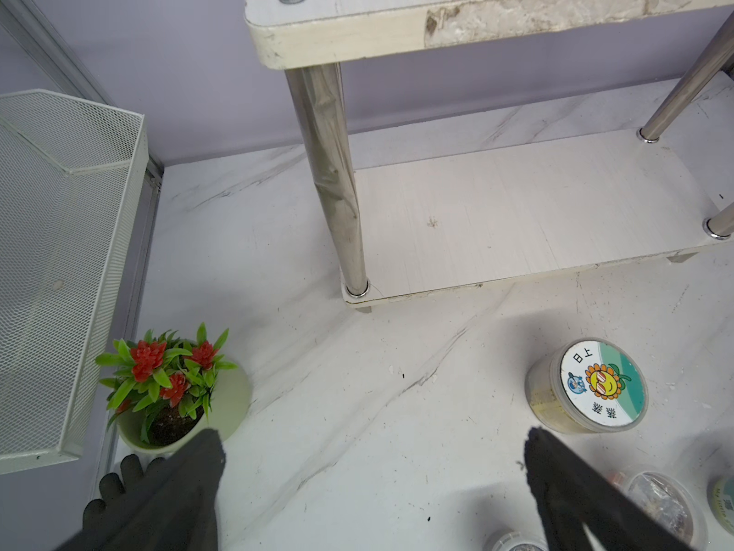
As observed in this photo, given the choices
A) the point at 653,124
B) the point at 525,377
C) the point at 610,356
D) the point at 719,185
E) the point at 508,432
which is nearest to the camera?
the point at 610,356

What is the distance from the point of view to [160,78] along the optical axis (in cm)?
49.5

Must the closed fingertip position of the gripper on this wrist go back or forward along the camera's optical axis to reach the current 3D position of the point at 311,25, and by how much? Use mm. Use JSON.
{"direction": "forward", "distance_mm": 22}

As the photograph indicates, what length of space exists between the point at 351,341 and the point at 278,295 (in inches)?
4.95

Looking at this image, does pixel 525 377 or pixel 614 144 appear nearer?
pixel 525 377

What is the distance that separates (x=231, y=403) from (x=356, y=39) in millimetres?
342

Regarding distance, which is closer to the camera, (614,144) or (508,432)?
(508,432)

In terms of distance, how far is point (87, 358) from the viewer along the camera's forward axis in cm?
24.0

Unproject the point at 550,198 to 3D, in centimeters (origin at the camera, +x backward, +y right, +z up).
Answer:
(-41.5, 25.2, 9.9)

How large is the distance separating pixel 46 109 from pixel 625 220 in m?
0.683

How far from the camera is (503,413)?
0.368 m

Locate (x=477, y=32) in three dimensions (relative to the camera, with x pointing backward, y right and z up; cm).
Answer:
(-12.6, 4.6, 9.5)

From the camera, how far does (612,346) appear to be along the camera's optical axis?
307 millimetres

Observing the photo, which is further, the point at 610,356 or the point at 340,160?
the point at 610,356

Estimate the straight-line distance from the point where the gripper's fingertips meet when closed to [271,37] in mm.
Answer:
144

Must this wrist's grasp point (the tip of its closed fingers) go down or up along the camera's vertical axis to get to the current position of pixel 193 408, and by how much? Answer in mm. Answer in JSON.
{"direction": "down", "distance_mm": 65}

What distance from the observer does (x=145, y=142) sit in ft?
1.199

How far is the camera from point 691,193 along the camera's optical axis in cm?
40.1

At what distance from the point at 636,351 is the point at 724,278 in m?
0.179

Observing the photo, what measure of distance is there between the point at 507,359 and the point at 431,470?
156 millimetres

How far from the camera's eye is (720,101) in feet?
1.824

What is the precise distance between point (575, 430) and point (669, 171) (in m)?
0.368

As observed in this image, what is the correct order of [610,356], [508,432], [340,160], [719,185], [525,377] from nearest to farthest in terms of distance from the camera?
1. [340,160]
2. [610,356]
3. [508,432]
4. [525,377]
5. [719,185]

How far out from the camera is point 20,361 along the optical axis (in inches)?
11.84

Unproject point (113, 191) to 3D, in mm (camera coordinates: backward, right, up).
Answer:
(-383, -305, 95)

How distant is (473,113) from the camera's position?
624 millimetres

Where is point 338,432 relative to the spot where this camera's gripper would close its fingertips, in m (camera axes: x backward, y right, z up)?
(-0.278, -0.037, -0.127)
